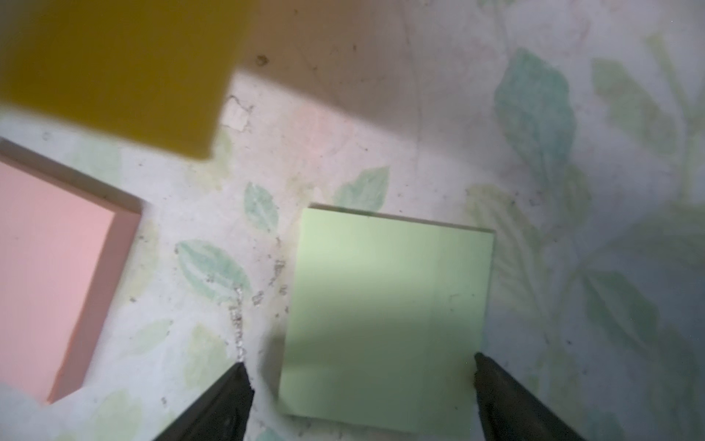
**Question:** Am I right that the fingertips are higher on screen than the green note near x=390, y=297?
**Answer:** No.

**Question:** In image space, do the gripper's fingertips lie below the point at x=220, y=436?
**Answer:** No.

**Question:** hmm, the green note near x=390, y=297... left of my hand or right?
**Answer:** It's right for the green note.

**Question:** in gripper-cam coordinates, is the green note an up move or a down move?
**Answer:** Nudge it up.

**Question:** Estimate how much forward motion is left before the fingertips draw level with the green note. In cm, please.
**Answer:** 2 centimeters forward.

